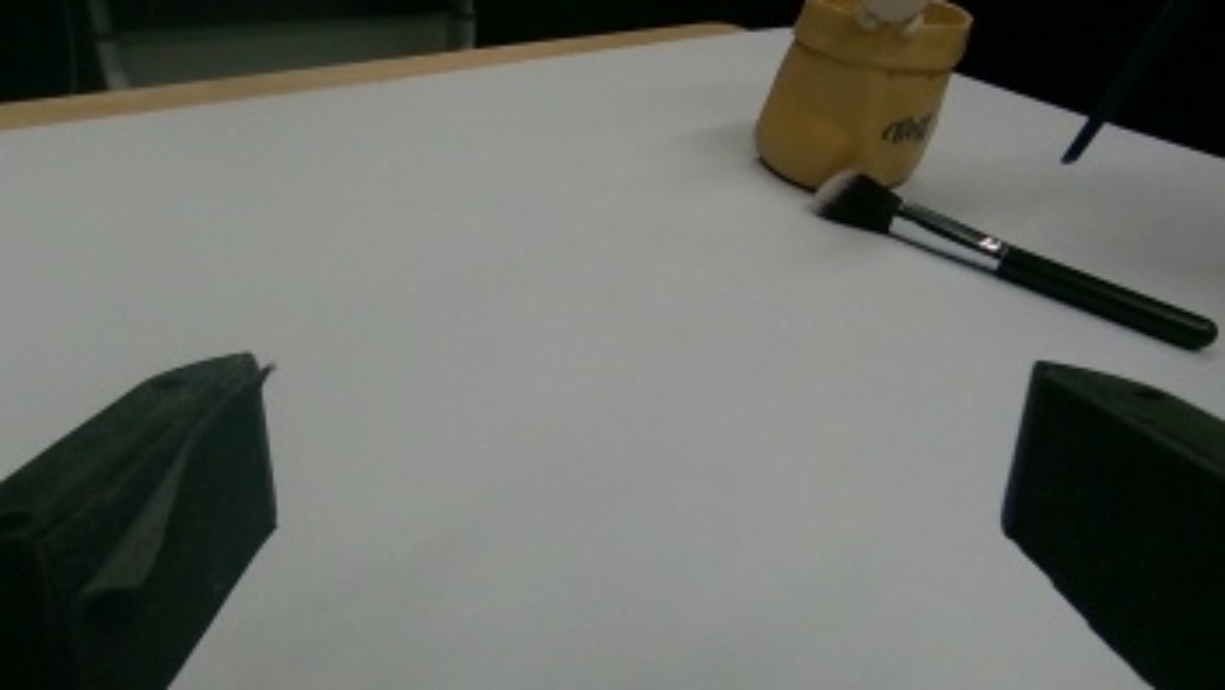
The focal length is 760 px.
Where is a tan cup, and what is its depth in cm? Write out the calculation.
Location: (852, 110)
Opposite edges: (785, 60), (935, 117)
Size in the image = sqrt((935 - 785)^2 + (117 - 60)^2) = 160 px
Physical size: about 7.3 cm
Distance from the camera = focal length * physical size / size in the image = 760 * 7.3 / 160 = 34.7 cm
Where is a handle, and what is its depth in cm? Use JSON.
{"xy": [1027, 267], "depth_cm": 30.0}
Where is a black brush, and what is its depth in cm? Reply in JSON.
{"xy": [855, 201], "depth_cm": 32.9}
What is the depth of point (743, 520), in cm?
19.5
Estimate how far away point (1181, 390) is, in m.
0.26
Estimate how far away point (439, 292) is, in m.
0.27
